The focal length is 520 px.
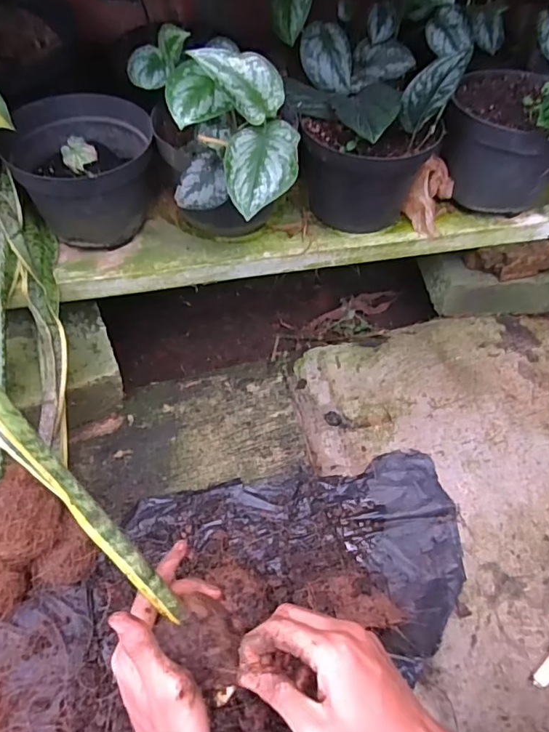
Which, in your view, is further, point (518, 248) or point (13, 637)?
point (518, 248)

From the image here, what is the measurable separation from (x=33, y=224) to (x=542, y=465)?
0.72m

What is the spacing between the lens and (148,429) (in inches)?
27.33

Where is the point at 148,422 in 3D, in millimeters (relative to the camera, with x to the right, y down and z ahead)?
(-170, 77, 700)

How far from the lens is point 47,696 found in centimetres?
50.9

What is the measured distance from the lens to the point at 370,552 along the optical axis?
0.61 metres

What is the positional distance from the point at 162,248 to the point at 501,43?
1.929 ft

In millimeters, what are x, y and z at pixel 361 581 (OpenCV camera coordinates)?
(94, 235, 566)

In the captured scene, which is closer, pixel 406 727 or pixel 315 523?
pixel 406 727

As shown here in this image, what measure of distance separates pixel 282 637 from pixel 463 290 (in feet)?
2.04

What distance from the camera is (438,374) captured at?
2.539 feet

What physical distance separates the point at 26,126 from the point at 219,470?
48.8cm

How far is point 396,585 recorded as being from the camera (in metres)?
0.59

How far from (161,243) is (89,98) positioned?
195mm

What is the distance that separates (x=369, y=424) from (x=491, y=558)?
0.22 meters

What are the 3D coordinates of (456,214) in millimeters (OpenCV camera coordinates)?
(260, -216, 748)

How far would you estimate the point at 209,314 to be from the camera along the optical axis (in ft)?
3.13

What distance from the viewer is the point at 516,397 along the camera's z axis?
754 millimetres

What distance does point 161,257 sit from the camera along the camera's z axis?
66.2 cm

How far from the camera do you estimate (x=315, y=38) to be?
0.65 metres

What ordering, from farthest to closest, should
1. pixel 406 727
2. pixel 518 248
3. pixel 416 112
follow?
pixel 518 248
pixel 416 112
pixel 406 727

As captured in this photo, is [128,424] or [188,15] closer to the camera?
[128,424]

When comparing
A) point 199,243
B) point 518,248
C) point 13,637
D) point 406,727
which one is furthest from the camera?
point 518,248
